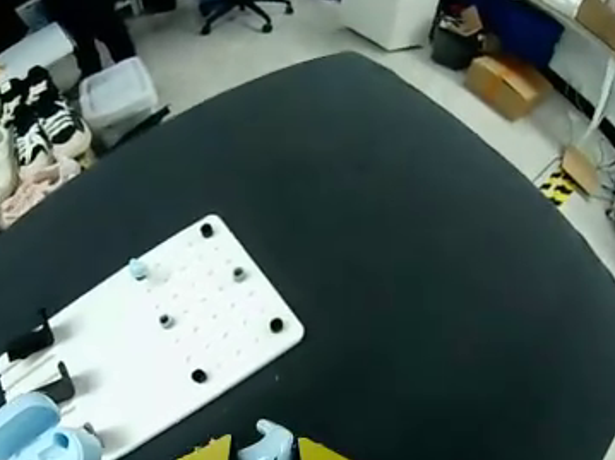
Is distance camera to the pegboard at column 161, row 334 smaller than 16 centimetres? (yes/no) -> no
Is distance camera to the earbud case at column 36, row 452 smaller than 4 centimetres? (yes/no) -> no
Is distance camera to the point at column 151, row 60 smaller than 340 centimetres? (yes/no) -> yes
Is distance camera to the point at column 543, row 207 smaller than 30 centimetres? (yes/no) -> no
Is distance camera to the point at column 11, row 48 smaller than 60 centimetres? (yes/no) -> no
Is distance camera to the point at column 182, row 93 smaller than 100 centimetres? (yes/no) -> no
